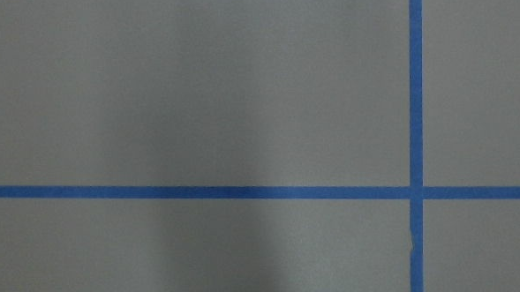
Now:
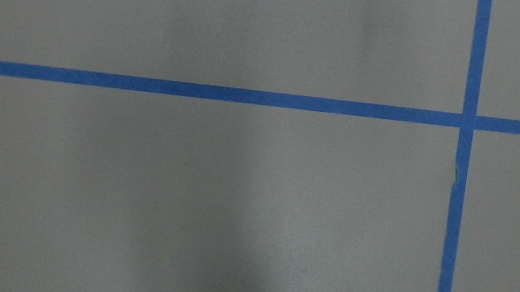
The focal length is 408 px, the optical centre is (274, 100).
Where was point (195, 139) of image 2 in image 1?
[176, 236]
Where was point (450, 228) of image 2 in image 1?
[414, 291]
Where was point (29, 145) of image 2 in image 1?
[34, 256]
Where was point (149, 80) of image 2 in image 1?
[131, 189]
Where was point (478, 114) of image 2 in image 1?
[424, 183]
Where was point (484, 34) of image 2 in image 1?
[419, 114]
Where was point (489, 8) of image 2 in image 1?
[420, 90]
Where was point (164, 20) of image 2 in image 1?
[138, 135]
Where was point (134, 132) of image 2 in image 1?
[122, 236]
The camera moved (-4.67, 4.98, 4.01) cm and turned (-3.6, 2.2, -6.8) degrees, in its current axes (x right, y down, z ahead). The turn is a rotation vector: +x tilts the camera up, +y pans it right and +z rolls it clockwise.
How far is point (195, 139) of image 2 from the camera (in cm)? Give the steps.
Same point in image 1: (176, 236)
Lens distortion: small
Corrected for the turn = (176, 236) rotated by (3.6, -2.2, 6.8) degrees = (147, 196)
Parallax in y = 196 - 139 = 57 px
Pixels from centre = 196 - 100 = 96 px
Depth = (focal length · move down - pixels from centre · move ahead) / parallax = (408 · 4.98 - 96 · 4.01) / 57 = (2031.84 - 384.96) / 57 = 1646.88 / 57 = 28.9 cm
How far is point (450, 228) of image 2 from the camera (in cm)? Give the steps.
Same point in image 1: (414, 291)
Lens distortion: small
Corrected for the turn = (414, 291) rotated by (3.6, -2.2, 6.8) degrees = (372, 272)
Parallax in x = 372 - 450 = -78 px
Pixels from centre = 372 - 274 = 98 px
Depth = (focal length · move right - pixels from centre · move ahead) / parallax = (408 · (-4.67) - 98 · 4.01) / (-78) = (-1905.36 - 392.98) / (-78) = -2298.34 / (-78) = 29.5 cm
